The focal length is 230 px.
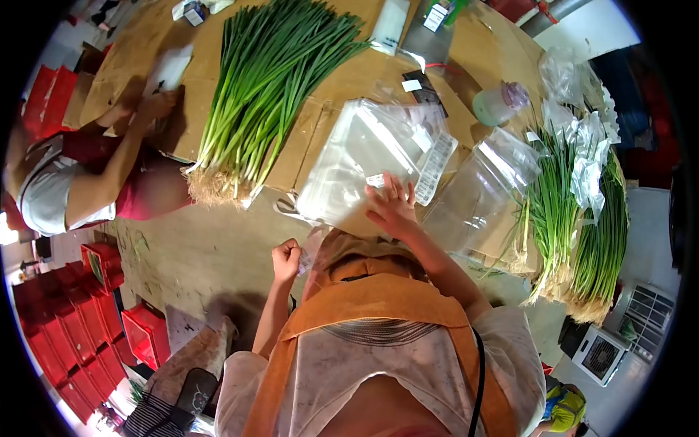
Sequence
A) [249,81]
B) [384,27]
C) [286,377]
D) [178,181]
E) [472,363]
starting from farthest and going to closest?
1. [178,181]
2. [384,27]
3. [249,81]
4. [286,377]
5. [472,363]

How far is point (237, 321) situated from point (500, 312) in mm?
1746

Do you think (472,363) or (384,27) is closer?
(472,363)

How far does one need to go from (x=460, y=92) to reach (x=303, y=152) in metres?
0.488

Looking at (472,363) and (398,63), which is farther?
(398,63)

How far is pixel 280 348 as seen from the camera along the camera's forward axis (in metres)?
0.227

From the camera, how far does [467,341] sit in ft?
0.638

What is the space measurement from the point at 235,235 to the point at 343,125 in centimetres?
120.8

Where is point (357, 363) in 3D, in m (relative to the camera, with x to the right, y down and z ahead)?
(0.014, 0.159, 0.205)

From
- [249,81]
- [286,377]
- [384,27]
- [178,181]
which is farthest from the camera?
[178,181]

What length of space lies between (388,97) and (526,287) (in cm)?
84.9

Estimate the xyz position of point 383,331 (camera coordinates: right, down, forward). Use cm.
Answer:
(4.4, 13.0, 22.7)

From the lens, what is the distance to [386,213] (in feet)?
1.659

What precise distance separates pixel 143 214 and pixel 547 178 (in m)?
1.532

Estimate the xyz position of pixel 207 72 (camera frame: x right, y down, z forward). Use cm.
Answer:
(-40.8, -43.3, 47.6)

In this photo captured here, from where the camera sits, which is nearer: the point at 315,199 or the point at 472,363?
the point at 472,363

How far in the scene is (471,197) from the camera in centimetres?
56.6

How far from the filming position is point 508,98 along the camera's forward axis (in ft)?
1.270

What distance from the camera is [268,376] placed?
19.2cm

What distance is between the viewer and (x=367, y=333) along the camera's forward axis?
227 mm

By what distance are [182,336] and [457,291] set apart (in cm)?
240.3

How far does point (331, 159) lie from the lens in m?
0.517

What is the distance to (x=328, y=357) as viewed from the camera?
0.211 meters
